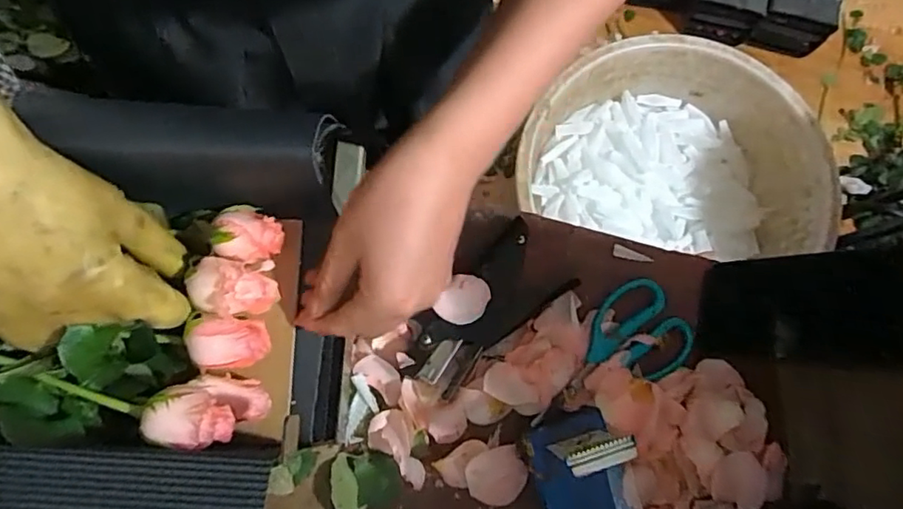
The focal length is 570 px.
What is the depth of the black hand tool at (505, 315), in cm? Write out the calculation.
Opposite edges: (442, 398), (573, 278)
Actual size parallel to the image plane: about 14.1 cm
Apparent size = sqrt((573 - 442)^2 + (398 - 278)^2) = 178 px
Depth = focal length * actual size / apparent size = 570 * 14.1 / 178 = 45.2 cm
